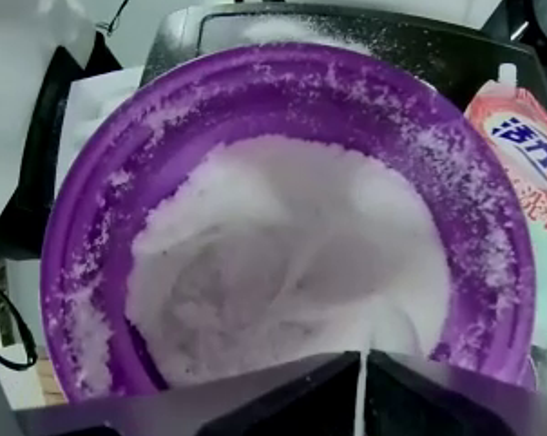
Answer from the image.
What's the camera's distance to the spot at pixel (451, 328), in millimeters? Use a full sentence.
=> The spot at pixel (451, 328) lies at roughly 106 millimeters from the camera.
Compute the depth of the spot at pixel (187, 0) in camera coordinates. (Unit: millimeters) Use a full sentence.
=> Measured from the camera, the spot at pixel (187, 0) is 1200 millimeters away.
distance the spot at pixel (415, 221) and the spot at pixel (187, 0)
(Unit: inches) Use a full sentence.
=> The estimated distance from the spot at pixel (187, 0) to the spot at pixel (415, 221) is 63.5 inches.
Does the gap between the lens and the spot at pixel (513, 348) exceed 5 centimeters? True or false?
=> true
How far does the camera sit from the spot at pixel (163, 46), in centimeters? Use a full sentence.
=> From the lens, the spot at pixel (163, 46) is about 27.6 centimeters away.
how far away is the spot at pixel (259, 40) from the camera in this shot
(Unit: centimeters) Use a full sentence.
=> Seen from the camera, the spot at pixel (259, 40) lies at a depth of 27.1 centimeters.
